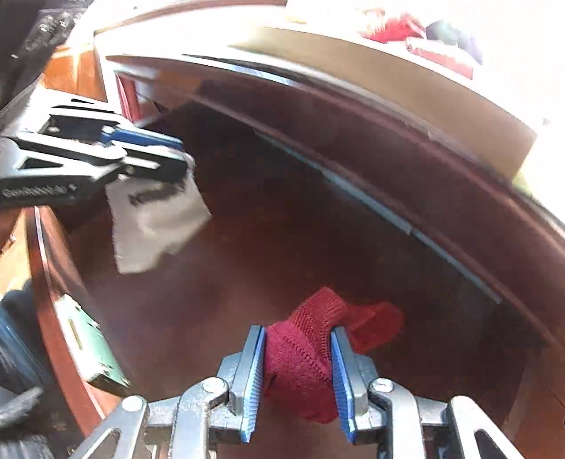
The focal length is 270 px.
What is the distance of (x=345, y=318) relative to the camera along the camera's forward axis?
0.12m

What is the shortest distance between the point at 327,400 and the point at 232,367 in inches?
1.95

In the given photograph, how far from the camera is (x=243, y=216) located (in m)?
0.37

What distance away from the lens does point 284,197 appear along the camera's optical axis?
402 mm

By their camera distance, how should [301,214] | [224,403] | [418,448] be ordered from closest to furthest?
[418,448] → [224,403] → [301,214]

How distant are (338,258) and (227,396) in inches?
10.82

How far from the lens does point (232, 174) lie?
433 mm

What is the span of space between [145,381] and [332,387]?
0.701 ft

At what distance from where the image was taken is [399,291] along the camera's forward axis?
12.02 inches

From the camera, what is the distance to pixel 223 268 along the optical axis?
0.31 meters

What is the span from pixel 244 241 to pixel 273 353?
0.24 m

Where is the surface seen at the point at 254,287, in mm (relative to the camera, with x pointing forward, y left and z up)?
(297, 32, -64)

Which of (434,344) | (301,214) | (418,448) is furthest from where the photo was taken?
(301,214)

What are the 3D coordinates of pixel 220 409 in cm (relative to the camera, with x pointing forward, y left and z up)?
(6.8, 2.0, -5.4)

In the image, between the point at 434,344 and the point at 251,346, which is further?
the point at 434,344

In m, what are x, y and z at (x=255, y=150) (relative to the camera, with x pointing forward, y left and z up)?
(0.488, 0.050, 0.147)

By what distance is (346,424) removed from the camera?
6.6 centimetres

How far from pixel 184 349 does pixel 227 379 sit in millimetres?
194

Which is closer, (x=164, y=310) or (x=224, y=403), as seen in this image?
(x=224, y=403)

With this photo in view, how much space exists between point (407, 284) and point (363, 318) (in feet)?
0.73

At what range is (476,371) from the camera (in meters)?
0.23

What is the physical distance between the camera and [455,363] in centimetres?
24.0

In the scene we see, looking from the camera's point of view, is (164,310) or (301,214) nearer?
(164,310)
